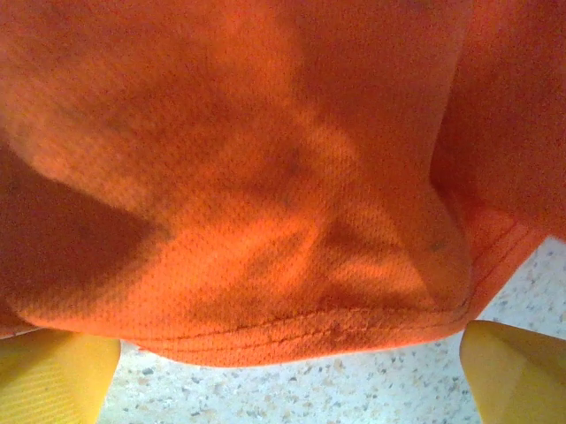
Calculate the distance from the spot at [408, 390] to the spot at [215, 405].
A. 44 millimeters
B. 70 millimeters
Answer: B.
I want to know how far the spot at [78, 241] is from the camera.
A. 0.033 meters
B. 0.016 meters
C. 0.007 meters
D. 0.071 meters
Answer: D.
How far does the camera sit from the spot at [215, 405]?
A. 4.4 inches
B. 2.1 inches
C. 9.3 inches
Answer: A.
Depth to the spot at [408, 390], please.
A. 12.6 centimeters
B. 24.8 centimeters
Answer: A.
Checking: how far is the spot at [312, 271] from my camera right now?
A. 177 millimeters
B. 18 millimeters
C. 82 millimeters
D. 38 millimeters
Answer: C.
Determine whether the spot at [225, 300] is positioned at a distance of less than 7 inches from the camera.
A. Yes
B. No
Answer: A.
